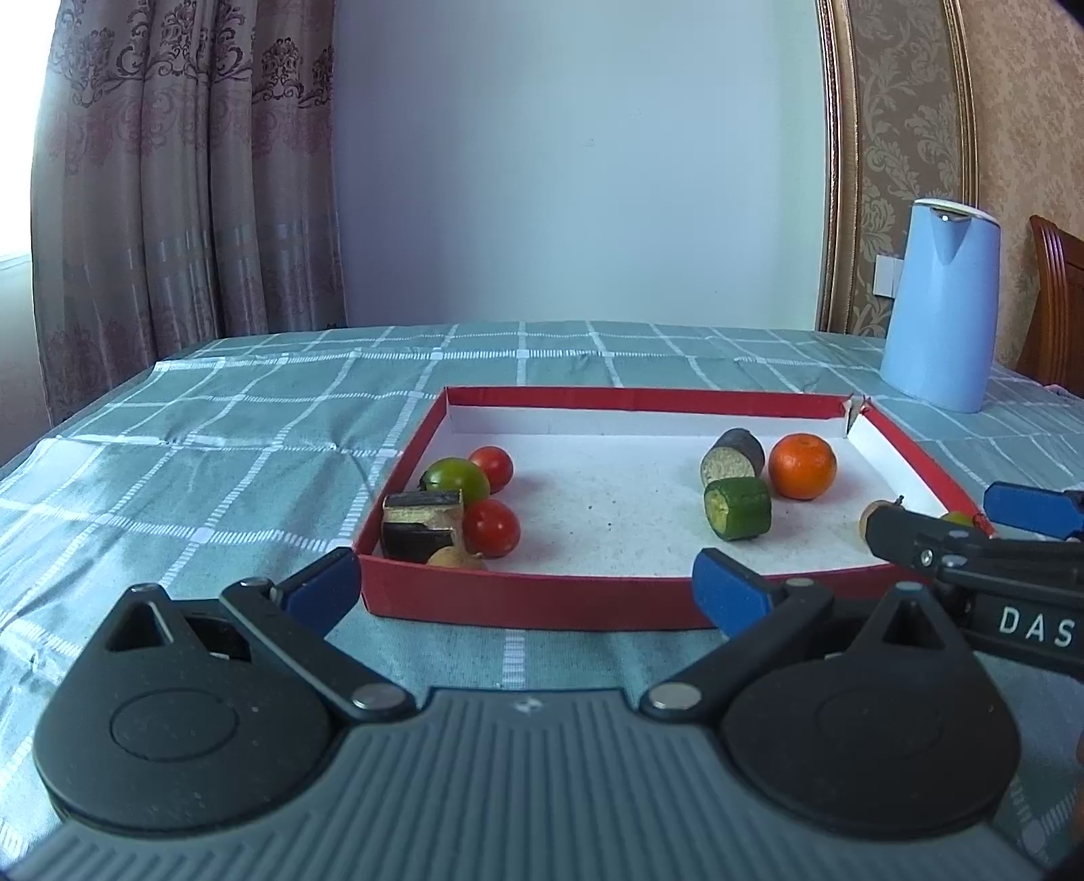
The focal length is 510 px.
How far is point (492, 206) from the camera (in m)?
1.138
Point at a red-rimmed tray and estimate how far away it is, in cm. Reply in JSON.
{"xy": [529, 600], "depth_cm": 18.5}
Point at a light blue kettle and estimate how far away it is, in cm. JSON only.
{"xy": [944, 305], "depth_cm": 40.0}
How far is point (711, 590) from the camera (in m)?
0.117
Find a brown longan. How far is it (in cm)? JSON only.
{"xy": [456, 558], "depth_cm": 19.9}
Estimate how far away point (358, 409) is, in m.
0.403
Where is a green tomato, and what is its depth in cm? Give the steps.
Position in the image: (456, 476)
Opposite edges: (427, 468), (490, 491)
Size in pixels = sqrt((490 - 427)**2 + (491 - 468)**2) = 67 px
Actual size ~ 3.4 cm
Depth = focal length * actual size / size in pixels = 510 * 3.4 / 67 = 25.9 cm
